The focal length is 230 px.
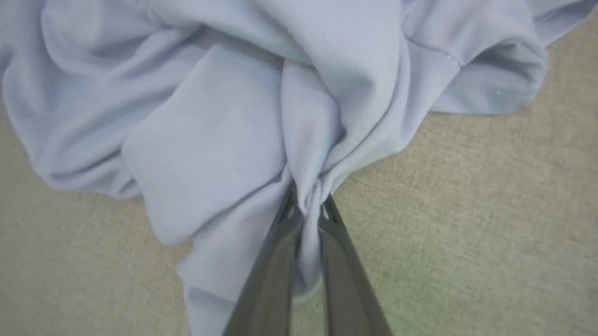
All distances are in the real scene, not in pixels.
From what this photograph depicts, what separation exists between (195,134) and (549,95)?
171mm

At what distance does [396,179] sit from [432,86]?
43 mm

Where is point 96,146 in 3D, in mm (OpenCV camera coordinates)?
(-107, -10, 119)

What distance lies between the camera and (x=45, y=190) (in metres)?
0.140

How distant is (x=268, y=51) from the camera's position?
10.9 cm

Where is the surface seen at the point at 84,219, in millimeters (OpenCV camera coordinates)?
(-131, 33, 137)

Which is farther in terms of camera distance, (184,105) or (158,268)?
(158,268)

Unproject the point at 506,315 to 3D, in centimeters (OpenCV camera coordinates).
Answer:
(8.8, 6.3, 9.2)

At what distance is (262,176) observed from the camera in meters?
0.102

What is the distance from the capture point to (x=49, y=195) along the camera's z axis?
140 mm

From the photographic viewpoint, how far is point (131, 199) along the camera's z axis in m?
0.134

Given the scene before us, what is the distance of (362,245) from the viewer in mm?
105

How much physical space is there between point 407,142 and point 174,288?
0.143 m

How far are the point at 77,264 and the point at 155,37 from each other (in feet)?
0.475

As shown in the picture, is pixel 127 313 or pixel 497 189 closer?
pixel 497 189

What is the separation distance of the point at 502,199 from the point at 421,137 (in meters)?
0.044

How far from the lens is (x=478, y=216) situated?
100 mm

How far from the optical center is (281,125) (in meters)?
0.109

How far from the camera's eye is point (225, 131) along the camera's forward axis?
0.105m

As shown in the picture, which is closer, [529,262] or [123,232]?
[529,262]

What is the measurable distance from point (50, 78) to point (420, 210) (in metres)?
0.218
